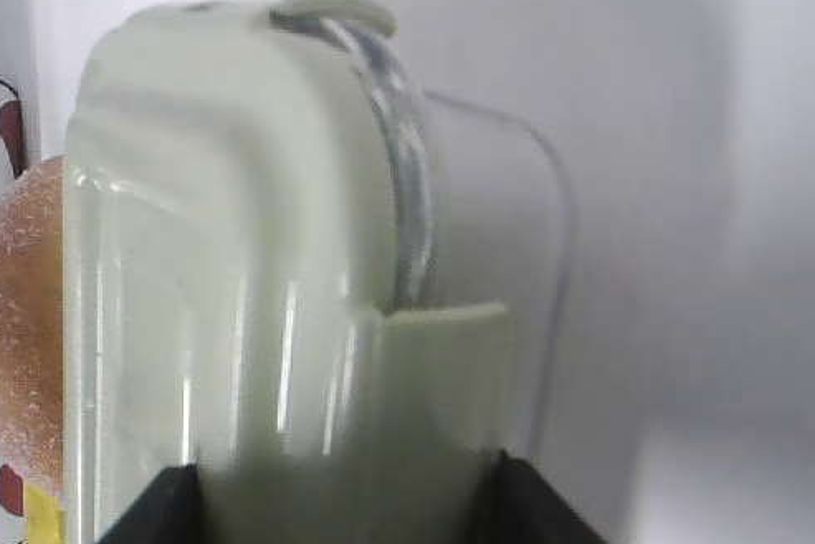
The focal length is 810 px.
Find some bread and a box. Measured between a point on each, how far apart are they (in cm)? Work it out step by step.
Bread: at (12, 346), depth ≈ 22.6 cm
Box: at (263, 230), depth ≈ 9.5 cm
Offset across the image ≈ 8.4 cm
Depth offset = 22.6 - 9.5 = 13.1 cm
Straight-line distance = √(offset across the image² + depth offset²) = √(8.4² + 13.1²) = 15.6 cm
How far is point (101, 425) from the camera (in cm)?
15.1
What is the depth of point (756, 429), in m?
0.115
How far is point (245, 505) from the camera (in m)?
0.104
